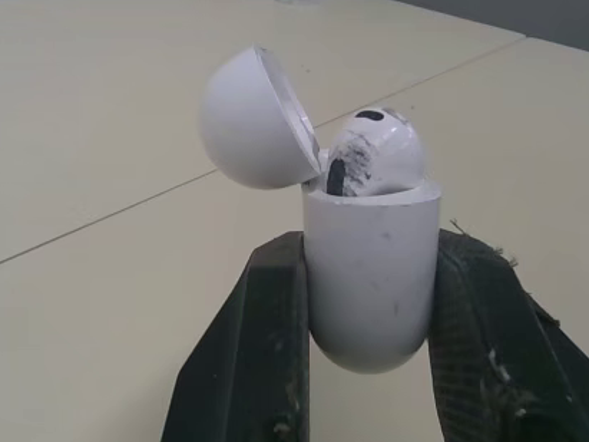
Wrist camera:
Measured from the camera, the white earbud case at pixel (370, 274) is 3.0 inches away.
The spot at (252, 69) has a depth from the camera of 3.1 inches.
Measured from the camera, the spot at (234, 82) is 3.1 inches away.
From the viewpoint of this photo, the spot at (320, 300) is 3.2 inches away.
